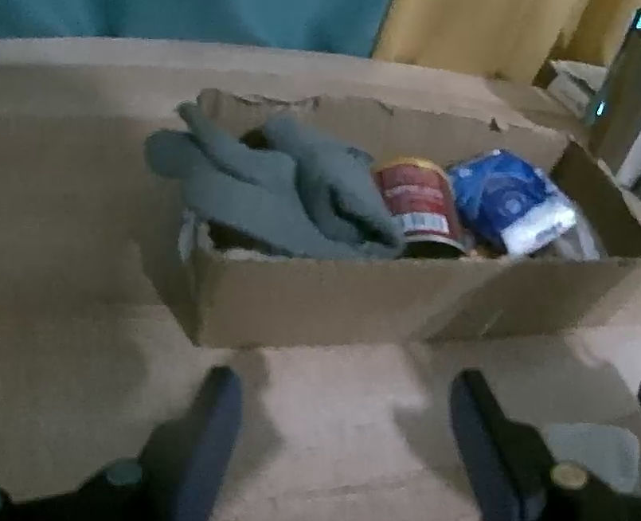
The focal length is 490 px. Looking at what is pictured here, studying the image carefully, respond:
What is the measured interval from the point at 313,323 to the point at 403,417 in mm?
60

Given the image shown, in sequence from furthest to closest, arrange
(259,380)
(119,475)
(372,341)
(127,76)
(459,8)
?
(459,8), (127,76), (372,341), (259,380), (119,475)

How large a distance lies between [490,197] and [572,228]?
0.056m

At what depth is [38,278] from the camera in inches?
8.66

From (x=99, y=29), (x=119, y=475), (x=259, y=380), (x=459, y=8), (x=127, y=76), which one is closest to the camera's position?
(x=119, y=475)

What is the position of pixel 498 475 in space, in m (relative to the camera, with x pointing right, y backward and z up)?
(0.032, -0.079, -0.039)

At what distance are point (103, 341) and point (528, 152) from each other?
0.287 meters

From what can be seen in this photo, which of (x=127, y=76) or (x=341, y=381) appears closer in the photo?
(x=341, y=381)

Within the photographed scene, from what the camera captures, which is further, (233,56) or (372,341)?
(233,56)

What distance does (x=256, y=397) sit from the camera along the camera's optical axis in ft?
0.673

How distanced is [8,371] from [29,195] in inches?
4.83

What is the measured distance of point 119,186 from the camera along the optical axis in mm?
281

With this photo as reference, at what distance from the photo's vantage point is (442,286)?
0.200 m

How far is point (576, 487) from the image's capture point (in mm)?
68

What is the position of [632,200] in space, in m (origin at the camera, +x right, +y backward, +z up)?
(0.312, -0.417, 0.060)

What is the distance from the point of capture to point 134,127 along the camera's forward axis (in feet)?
1.076

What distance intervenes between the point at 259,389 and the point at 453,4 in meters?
0.461

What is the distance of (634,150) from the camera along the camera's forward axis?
1.315 feet

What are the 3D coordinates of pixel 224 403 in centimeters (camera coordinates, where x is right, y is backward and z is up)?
(-2.1, -10.2, -3.1)

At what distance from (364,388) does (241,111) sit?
0.156 meters

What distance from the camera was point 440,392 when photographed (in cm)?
22.6

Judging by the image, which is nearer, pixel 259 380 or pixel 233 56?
pixel 259 380

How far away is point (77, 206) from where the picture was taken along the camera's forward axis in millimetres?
261
